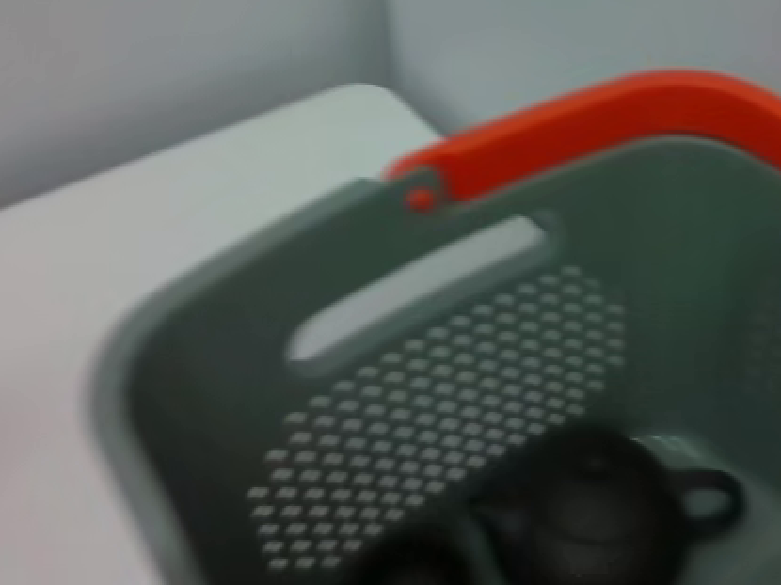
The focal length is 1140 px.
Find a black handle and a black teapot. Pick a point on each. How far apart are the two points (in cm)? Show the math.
Black handle: pixel (687, 480), depth ≈ 46.3 cm
Black teapot: pixel (588, 516), depth ≈ 43.5 cm
Gap in the image plane ≈ 4.2 cm
Depth gap = 46.3 - 43.5 = 2.8 cm
Distance = √(gap in the image plane² + depth gap²) = √(4.2² + 2.8²) = 5.0 cm
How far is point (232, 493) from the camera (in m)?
0.38
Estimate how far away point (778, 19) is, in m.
0.44
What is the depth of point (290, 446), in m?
0.40
